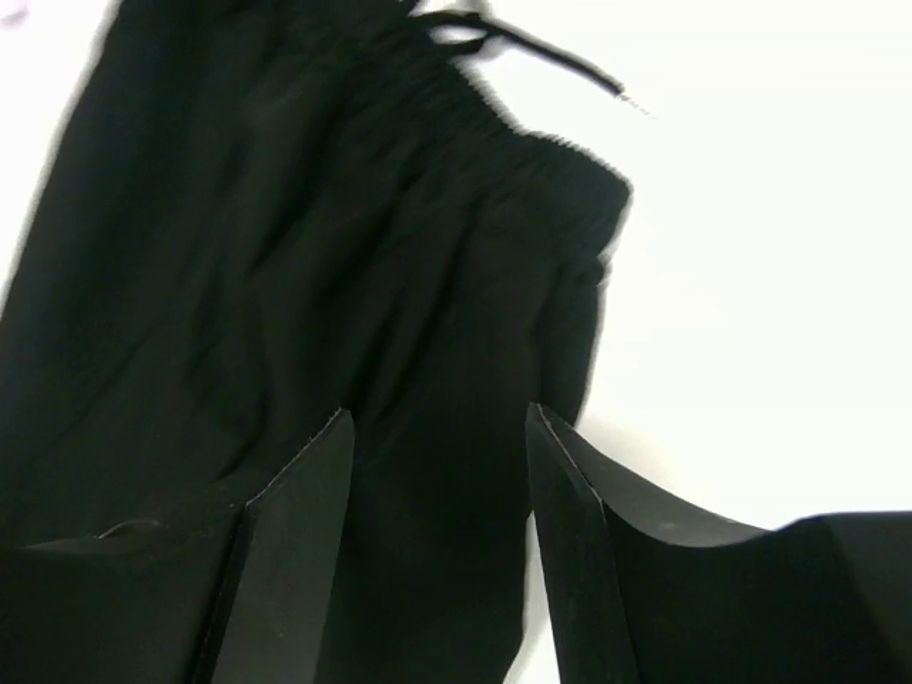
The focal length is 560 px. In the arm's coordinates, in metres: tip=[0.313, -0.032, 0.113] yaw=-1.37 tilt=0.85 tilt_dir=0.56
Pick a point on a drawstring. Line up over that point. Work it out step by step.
Drawstring: pixel (473, 20)
Where the gripper would land: (521, 374)
Offset right in the image: about -0.021 m
Offset up in the image: about 0.141 m
Image right, in the arm's axes = (cos(yaw), sin(yaw)) = (cos(-1.37), sin(-1.37)) = (0.199, -0.980)
Image up, in the arm's axes = (-sin(yaw), cos(yaw)) = (0.980, 0.199)
Move = offset right * image right + offset up * image up = -0.021 * (0.199, -0.980) + 0.141 * (0.980, 0.199) = (0.134, 0.049) m
New position = tip + move = (0.313, -0.032) + (0.134, 0.049) = (0.447, 0.017) m
Distance to move = sqrt(0.134^2 + 0.049^2) = 0.143 m
Lined up to begin with (within 0.02 m)? 0.143 >= 0.02, so no
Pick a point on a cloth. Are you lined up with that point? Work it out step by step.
Cloth: pixel (292, 227)
Where the gripper would land: (521, 374)
Offset right in the image: about -0.095 m
Offset up in the image: about 0.060 m
Image right, in the arm's axes = (cos(yaw), sin(yaw)) = (cos(-1.37), sin(-1.37)) = (0.199, -0.980)
Image up, in the arm's axes = (-sin(yaw), cos(yaw)) = (0.980, 0.199)
Move = offset right * image right + offset up * image up = -0.095 * (0.199, -0.980) + 0.060 * (0.980, 0.199) = (0.040, 0.105) m
New position = tip + move = (0.313, -0.032) + (0.040, 0.105) = (0.353, 0.073) m
Distance to move = sqrt(0.040^2 + 0.105^2) = 0.112 m
Lined up (within 0.02 m)? 0.112 >= 0.02, so no
